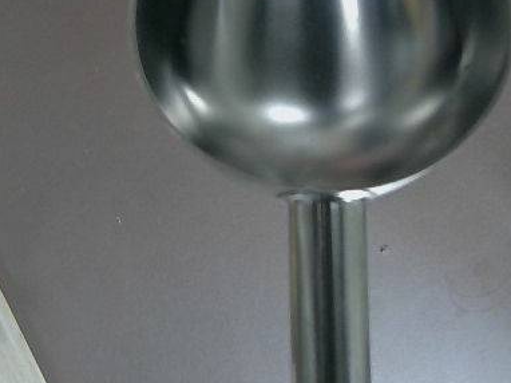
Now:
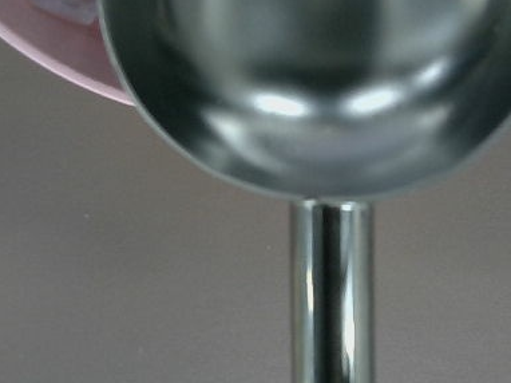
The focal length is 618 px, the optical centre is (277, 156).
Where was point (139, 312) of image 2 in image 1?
[88, 42]
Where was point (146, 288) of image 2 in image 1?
[87, 23]
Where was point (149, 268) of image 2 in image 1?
[85, 8]
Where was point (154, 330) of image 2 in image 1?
[102, 52]
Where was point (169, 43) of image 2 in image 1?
moved
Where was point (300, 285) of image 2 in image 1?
on the gripper
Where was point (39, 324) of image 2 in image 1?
[18, 68]
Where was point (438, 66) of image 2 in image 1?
moved
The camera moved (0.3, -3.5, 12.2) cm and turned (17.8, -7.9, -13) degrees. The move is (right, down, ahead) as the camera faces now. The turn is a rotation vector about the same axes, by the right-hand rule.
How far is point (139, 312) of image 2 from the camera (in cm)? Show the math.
Match in image 1: (88, 42)
Lens distortion: small
With the camera's turn undone = (88, 42) rotated by (-17.8, 7.9, 13) degrees = (188, 206)
Shift in y = 206 − 312 = -106 px
Pixels from centre = 206 − 156 = 50 px
Depth = (focal length × move down − pixels from centre × move ahead) / shift = (618 × (-3.5) − 50 × 12.2) / (-106) = (-2163 − 610) / (-106) = -2773 / (-106) = 26.2 cm
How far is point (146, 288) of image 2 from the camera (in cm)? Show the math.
Match in image 1: (87, 23)
Lens distortion: small
With the camera's turn undone = (87, 23) rotated by (-17.8, 7.9, 13) degrees = (192, 189)
Shift in y = 189 − 288 = -99 px
Pixels from centre = 189 − 156 = 33 px
Depth = (focal length × move down − pixels from centre × move ahead) / shift = (618 × (-3.5) − 33 × 12.2) / (-99) = (-2163 − 402.6) / (-99) = -2565.6 / (-99) = 25.9 cm
